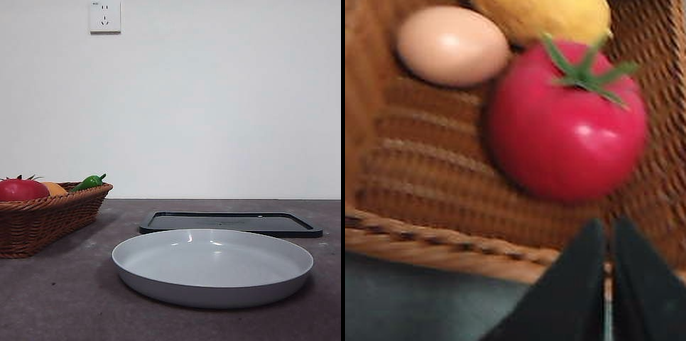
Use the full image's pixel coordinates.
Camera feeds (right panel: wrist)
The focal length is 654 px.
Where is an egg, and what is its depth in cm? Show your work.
Pixel: (452, 43)
Edges: (395, 46), (509, 46)
Apparent size = 509 - 395 = 114 px
Physical size ~ 6.0 cm
Depth = focal length * physical size / apparent size = 654 * 6.0 / 114 = 34.4 cm
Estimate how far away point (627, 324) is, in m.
0.099
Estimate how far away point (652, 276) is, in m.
0.097
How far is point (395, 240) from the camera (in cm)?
24.7
